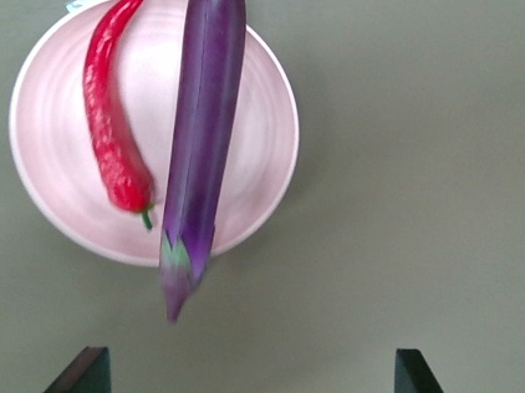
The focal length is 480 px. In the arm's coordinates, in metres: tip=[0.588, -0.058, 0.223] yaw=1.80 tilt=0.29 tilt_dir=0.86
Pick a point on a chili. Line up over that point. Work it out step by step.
Chili: pixel (107, 110)
Going straight down, the gripper lands at: (224, 187)
Offset right in the picture ≈ -0.074 m
Offset up in the picture ≈ 0.054 m
Picture right, in the arm's axes = (cos(yaw), sin(yaw)) = (cos(1.80), sin(1.80)) = (-0.227, 0.974)
Picture up, in the arm's axes = (-sin(yaw), cos(yaw)) = (-0.974, -0.227)
Move = offset right * picture right + offset up * picture up = -0.074 * (-0.227, 0.974) + 0.054 * (-0.974, -0.227) = (-0.036, -0.084) m
New position = tip + move = (0.588, -0.058) + (-0.036, -0.084) = (0.552, -0.142) m
Distance to move = sqrt((-0.036)^2 + (-0.084)^2) = 0.091 m
Lined up already (within 0.02 m)? 0.091 >= 0.02, so no
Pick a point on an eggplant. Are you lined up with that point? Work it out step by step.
Eggplant: pixel (204, 115)
Going straight down, the gripper lands at: (224, 187)
Offset right in the picture ≈ -0.010 m
Offset up in the picture ≈ 0.053 m
Picture right, in the arm's axes = (cos(yaw), sin(yaw)) = (cos(1.80), sin(1.80)) = (-0.227, 0.974)
Picture up, in the arm's axes = (-sin(yaw), cos(yaw)) = (-0.974, -0.227)
Move = offset right * picture right + offset up * picture up = -0.010 * (-0.227, 0.974) + 0.053 * (-0.974, -0.227) = (-0.049, -0.022) m
New position = tip + move = (0.588, -0.058) + (-0.049, -0.022) = (0.539, -0.080) m
Distance to move = sqrt((-0.049)^2 + (-0.022)^2) = 0.054 m
Lined up (within 0.02 m)? 0.054 >= 0.02, so no
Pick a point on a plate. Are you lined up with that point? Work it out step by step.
Plate: pixel (50, 141)
Going straight down, the gripper lands at: (224, 187)
Offset right in the picture ≈ -0.119 m
Offset up in the picture ≈ 0.032 m
Picture right, in the arm's axes = (cos(yaw), sin(yaw)) = (cos(1.80), sin(1.80)) = (-0.227, 0.974)
Picture up, in the arm's axes = (-sin(yaw), cos(yaw)) = (-0.974, -0.227)
Move = offset right * picture right + offset up * picture up = -0.119 * (-0.227, 0.974) + 0.032 * (-0.974, -0.227) = (-0.004, -0.123) m
New position = tip + move = (0.588, -0.058) + (-0.004, -0.123) = (0.584, -0.181) m
Distance to move = sqrt((-0.004)^2 + (-0.123)^2) = 0.123 m
Lined up (within 0.02 m)? 0.123 >= 0.02, so no
